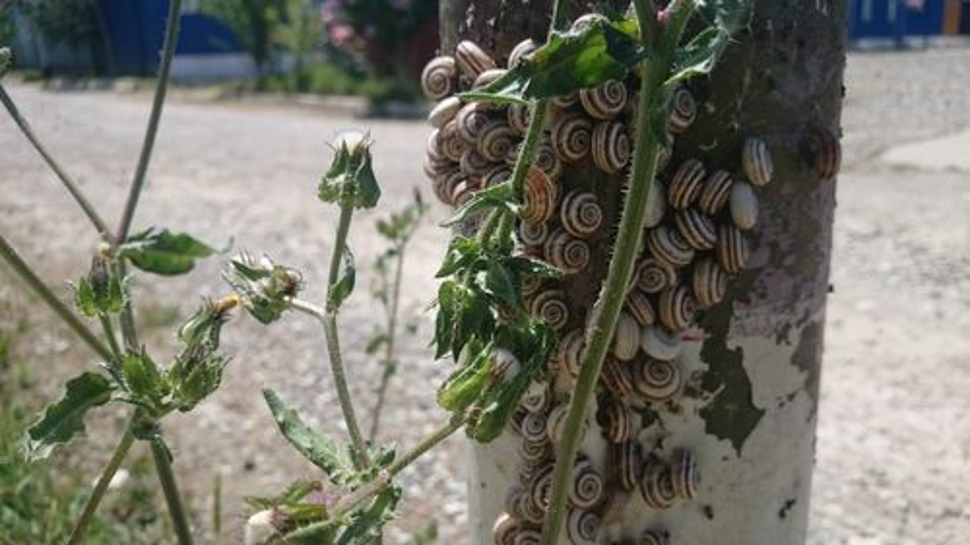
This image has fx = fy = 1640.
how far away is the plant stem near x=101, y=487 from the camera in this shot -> 46.2 cm.
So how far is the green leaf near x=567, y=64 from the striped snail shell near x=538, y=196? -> 9.0 cm.
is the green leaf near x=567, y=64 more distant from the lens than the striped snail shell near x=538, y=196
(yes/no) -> No.
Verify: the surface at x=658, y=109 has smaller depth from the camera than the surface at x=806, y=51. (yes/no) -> Yes.
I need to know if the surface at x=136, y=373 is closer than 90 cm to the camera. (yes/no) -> Yes.
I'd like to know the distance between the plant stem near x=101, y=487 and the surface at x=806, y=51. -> 23.1 cm.
